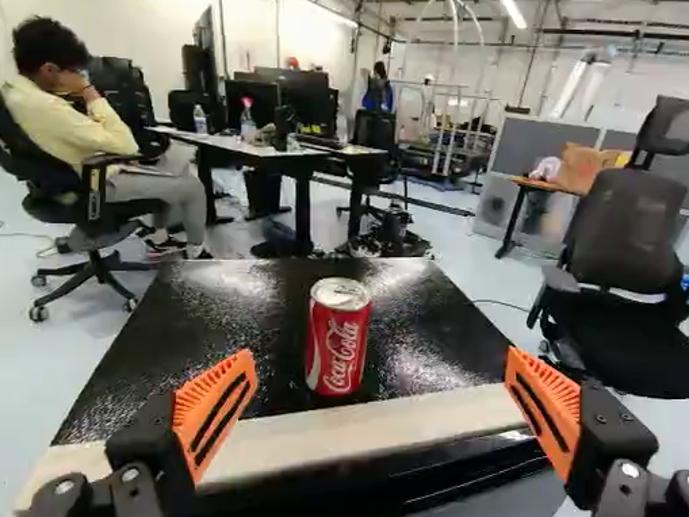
Of pixel (110, 271) and pixel (555, 26), which lies nearer to the camera?
Answer:
pixel (110, 271)
Depth estimate for the pale strip at (382, 437), please. (Unit: centimeters)
Answer:
26.5
How much distance separates the camera from the red drink can at (337, 341) (centimeters)?
Answer:
28.7
Guess how far pixel (669, 113) is from the lens. (Unit: centimeters)
Answer:
104.6
Camera-to-pixel (418, 298) range (centimeters)?
Answer:
49.9
What's the camera depth reading for pixel (632, 35) (centimeters)?
Answer:
561.3
